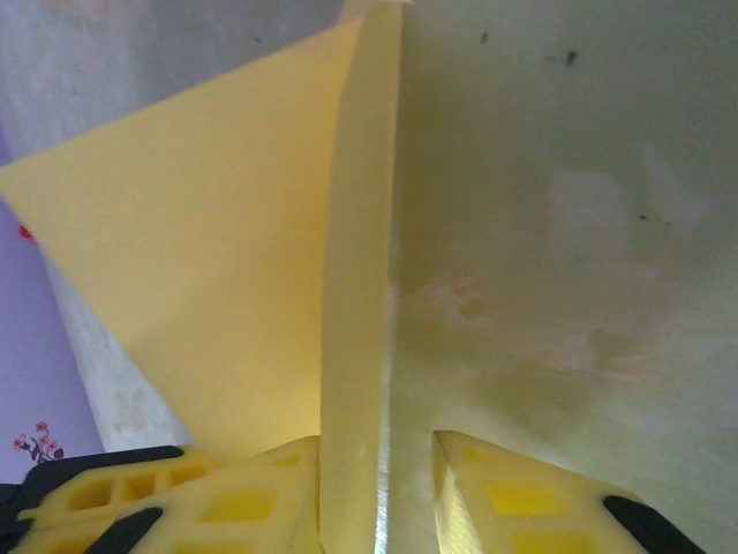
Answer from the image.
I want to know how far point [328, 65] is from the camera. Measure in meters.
Looks like 0.099 meters.
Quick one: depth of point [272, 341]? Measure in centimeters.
Its depth is about 12.3 centimeters.
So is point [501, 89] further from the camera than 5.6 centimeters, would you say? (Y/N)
Y
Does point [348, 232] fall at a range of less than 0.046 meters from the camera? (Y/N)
N
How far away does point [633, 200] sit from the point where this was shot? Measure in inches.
Estimated at 2.8 inches.
